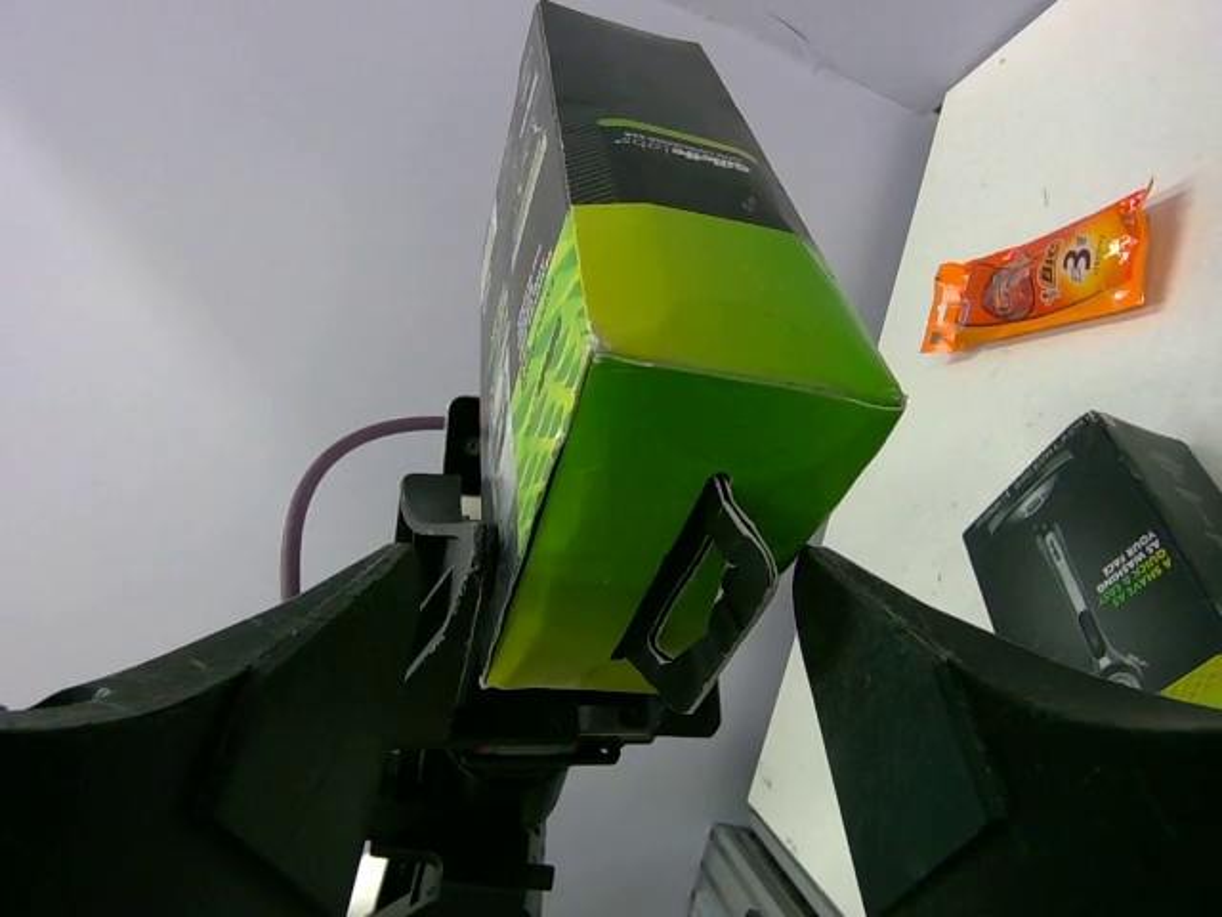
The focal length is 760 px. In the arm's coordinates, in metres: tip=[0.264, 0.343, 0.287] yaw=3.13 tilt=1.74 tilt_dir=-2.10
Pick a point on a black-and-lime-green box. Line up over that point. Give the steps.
Black-and-lime-green box: at (676, 342)
Where the gripper would land: (592, 550)
Offset right in the image ≈ 0.047 m
Offset up in the image ≈ -0.025 m (as if seen from straight overhead; perspective puts the point's pixel above the landing spot)
Image right, in the arm's axes = (cos(yaw), sin(yaw)) = (cos(3.13), sin(3.13)) = (-1.000, 0.012)
Image up, in the arm's axes = (-sin(yaw), cos(yaw)) = (-0.012, -1.000)
Move = offset right × image right + offset up × image up = 0.047 × (-1.000, 0.012) + (-0.025) × (-0.012, -1.000) = (-0.047, 0.026) m
New position = tip + move = (0.264, 0.343) + (-0.047, 0.026) = (0.217, 0.369) m
Length of the move = √((-0.047)² + 0.026²) = 0.054 m
Lined up already (within 0.02 m)? 0.054 ≥ 0.02, so no
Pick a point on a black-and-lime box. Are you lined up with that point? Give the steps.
Black-and-lime box: at (1096, 554)
Where the gripper would land: (592, 550)
Offset right in the image ≈ -0.001 m
Offset up in the image ≈ 0.152 m
Image right, in the arm's axes = (cos(yaw), sin(yaw)) = (cos(3.13), sin(3.13)) = (-1.000, 0.012)
Image up, in the arm's axes = (-sin(yaw), cos(yaw)) = (-0.012, -1.000)
Move = offset right × image right + offset up × image up = -0.001 × (-1.000, 0.012) + 0.152 × (-0.012, -1.000) = (-0.001, -0.152) m
New position = tip + move = (0.264, 0.343) + (-0.001, -0.152) = (0.263, 0.191) m
Length of the move = √((-0.001)² + (-0.152)²) = 0.152 m
Lined up (within 0.02 m)? 0.152 ≥ 0.02, so no
